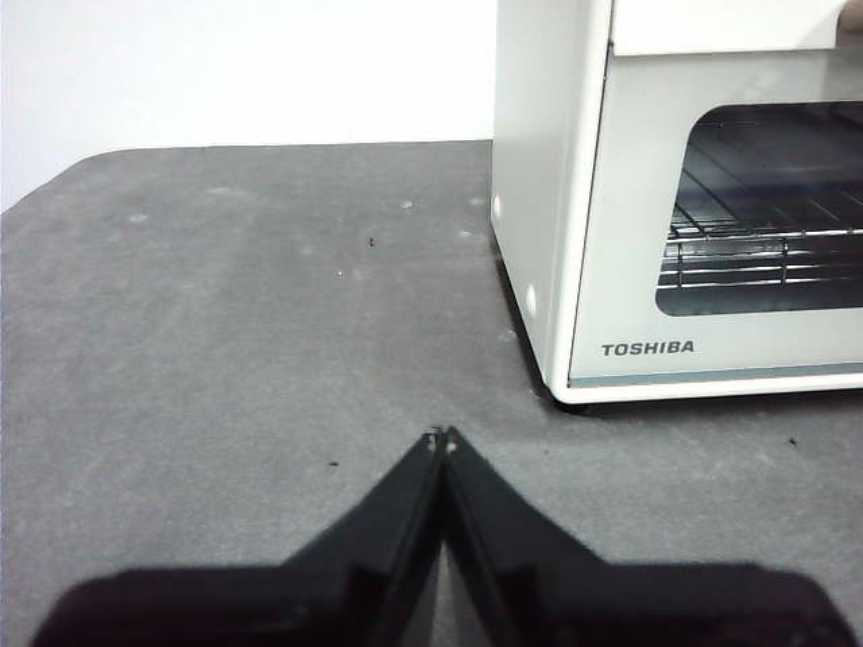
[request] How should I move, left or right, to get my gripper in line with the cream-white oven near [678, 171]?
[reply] Right.
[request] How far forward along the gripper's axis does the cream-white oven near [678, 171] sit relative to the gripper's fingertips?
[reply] Roughly 0.127 metres.
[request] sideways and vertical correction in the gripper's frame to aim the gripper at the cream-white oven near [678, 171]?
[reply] Right: 0.086 metres; up: 0.044 metres.
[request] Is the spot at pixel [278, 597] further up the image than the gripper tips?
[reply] No.
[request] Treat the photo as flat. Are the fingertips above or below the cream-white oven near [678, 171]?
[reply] Below.
